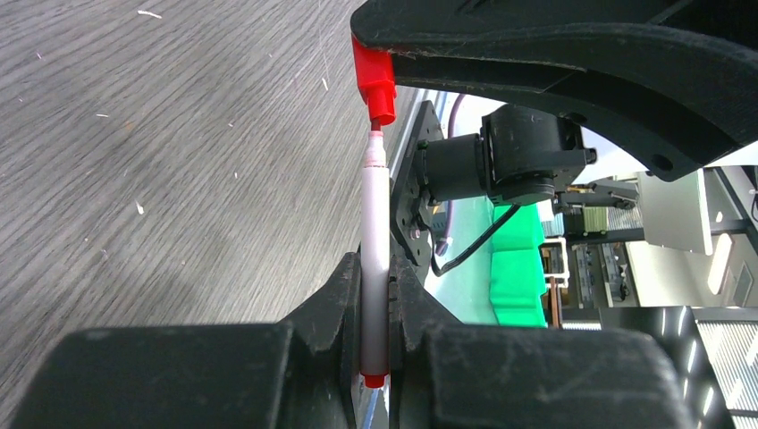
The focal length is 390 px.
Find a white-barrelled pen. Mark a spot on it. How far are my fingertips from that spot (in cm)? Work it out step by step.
Where the fingertips would meet: pixel (372, 263), depth: about 14.9 cm
White-barrelled pen: pixel (374, 179), depth: about 12.4 cm
Forward = object depth - fingertip depth = 12.4 - 14.9 = -2.5 cm
Right of the fingertips: about 0.1 cm
Down from the fingertips: about -3.0 cm
Distance = sqrt(forward^2 + right^2 + down^2) = sqrt((-2.5)^2 + 0.1^2 + (-3.0)^2) = 3.9 cm
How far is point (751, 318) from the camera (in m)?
3.602
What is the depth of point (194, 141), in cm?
16.0
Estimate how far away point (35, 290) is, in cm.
10.7
